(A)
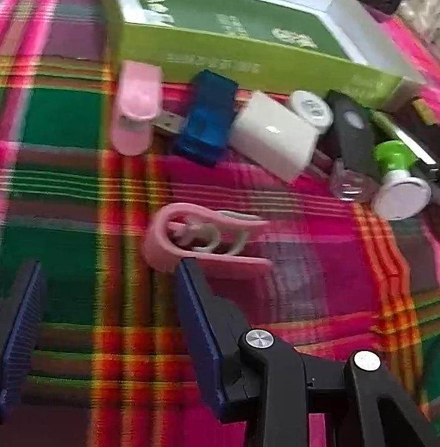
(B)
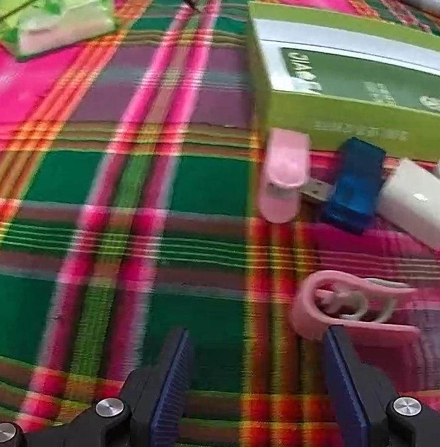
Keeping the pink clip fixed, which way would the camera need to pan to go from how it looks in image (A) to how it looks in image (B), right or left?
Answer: left
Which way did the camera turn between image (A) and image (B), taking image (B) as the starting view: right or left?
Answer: right
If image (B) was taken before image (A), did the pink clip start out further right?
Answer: yes
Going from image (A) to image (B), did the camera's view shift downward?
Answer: no
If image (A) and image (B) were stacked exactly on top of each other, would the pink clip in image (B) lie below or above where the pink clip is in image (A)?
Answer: below
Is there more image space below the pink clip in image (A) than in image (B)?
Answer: yes
